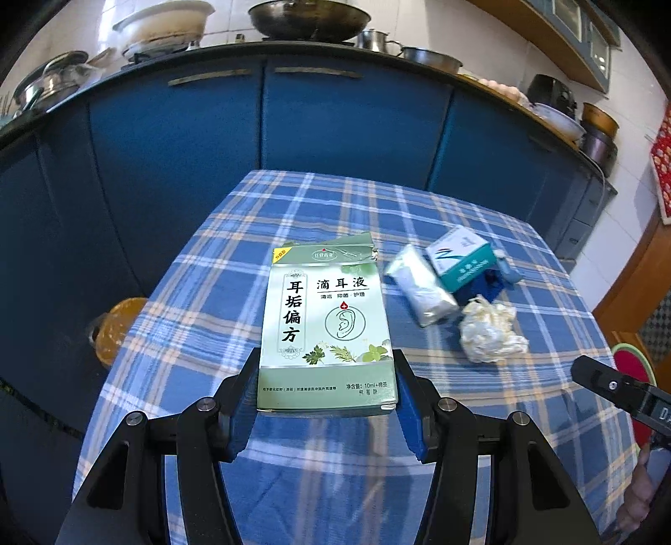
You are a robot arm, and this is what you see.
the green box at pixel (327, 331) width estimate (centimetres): 5.6
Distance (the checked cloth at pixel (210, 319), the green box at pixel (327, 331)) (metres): 0.125
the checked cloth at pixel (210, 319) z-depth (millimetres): 191
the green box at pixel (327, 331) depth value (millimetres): 110
